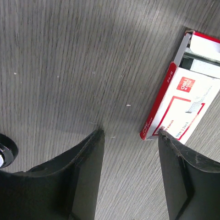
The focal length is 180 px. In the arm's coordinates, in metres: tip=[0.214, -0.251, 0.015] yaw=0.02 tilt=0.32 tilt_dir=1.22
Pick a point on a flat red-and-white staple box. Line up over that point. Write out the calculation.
Flat red-and-white staple box: at (182, 103)
Spot straight below the gripper: (129, 129)
Error right in the picture ≈ 0.038 m
Error up in the picture ≈ 0.030 m
Picture right, in the arm's axes = (cos(yaw), sin(yaw)) = (cos(0.02), sin(0.02)) = (1.000, 0.020)
Picture up, in the arm's axes = (-sin(yaw), cos(yaw)) = (-0.020, 1.000)
Move = error right * picture right + error up * picture up = 0.038 * (1.000, 0.020) + 0.030 * (-0.020, 1.000) = (0.037, 0.031) m
Goal = tip + move = (0.214, -0.251) + (0.037, 0.031) = (0.251, -0.220) m
Distance to move = sqrt(0.037^2 + 0.031^2) = 0.048 m
Lined up already (within 0.02 m)? 0.048 >= 0.02, so no
